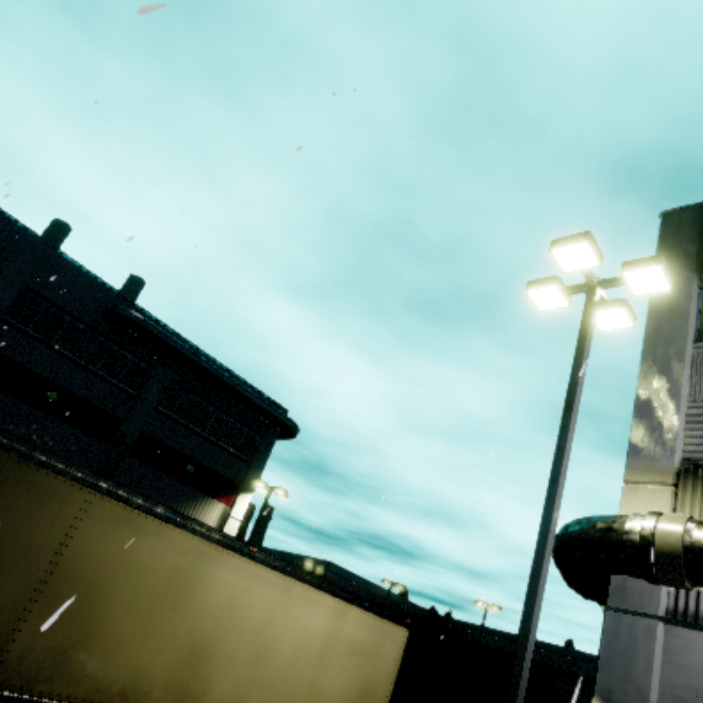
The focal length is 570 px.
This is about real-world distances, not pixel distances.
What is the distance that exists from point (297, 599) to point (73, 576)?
3.94 m

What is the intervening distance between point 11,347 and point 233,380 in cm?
1082

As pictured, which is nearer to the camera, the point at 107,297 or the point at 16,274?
the point at 16,274

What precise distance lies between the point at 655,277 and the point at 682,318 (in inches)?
152

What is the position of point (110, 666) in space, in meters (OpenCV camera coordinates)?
(-3.28, 4.35, 7.71)

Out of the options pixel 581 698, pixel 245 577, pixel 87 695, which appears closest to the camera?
pixel 87 695

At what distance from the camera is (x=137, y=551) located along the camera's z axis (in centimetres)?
815

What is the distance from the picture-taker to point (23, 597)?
7119 millimetres

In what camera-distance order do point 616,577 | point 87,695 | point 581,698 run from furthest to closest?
1. point 581,698
2. point 616,577
3. point 87,695

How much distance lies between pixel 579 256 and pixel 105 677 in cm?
958

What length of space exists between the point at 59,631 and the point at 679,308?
1320cm

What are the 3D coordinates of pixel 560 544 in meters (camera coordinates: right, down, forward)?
(3.99, 3.70, 10.36)

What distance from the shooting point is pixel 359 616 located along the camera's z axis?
11.0 meters

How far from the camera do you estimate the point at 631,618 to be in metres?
9.57

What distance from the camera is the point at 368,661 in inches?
435

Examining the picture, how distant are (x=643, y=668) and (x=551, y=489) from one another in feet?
12.8

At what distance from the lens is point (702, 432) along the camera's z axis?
10.8m

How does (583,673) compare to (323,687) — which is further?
(583,673)

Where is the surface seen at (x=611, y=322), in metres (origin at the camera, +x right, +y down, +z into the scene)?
(4.98, -0.52, 10.61)

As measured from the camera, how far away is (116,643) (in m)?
7.79

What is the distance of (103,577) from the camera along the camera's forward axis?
25.6 feet

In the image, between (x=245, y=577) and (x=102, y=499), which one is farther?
(x=245, y=577)

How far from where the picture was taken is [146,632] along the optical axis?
809 cm
